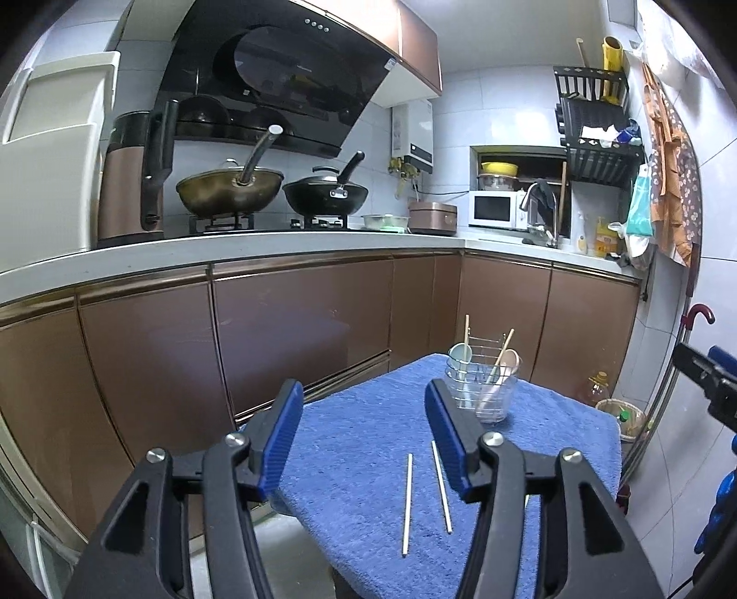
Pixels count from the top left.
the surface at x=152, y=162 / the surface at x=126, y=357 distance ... 32.6 cm.
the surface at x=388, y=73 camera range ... 100.8 cm.
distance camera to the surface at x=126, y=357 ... 34.0 cm.
